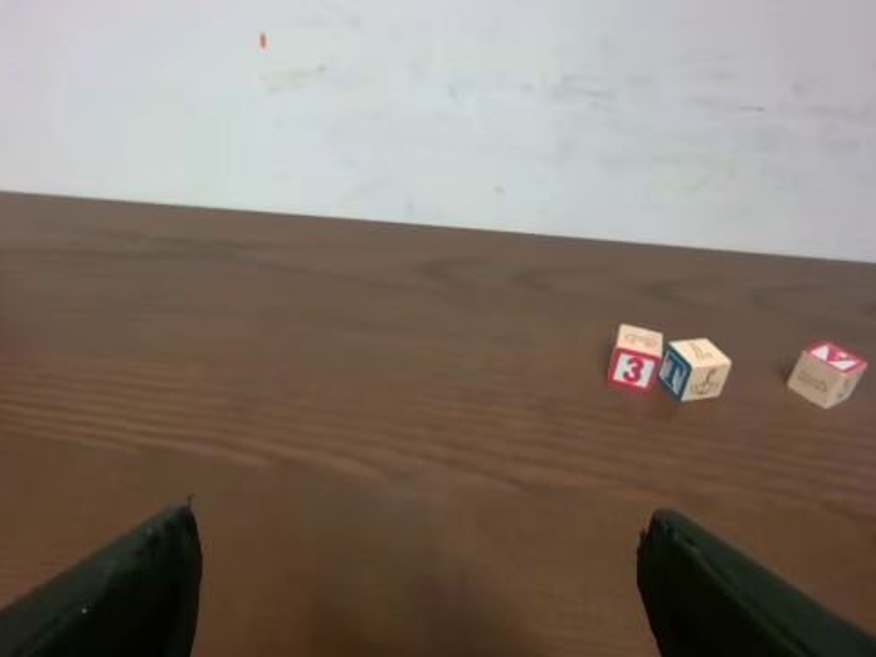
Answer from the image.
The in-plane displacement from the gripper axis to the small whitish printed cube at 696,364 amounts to 0.17 m right and 0.11 m down.
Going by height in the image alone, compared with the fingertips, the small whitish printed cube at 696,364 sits higher.
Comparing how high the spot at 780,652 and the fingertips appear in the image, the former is lower.
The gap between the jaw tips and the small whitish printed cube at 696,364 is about 0.33 m.
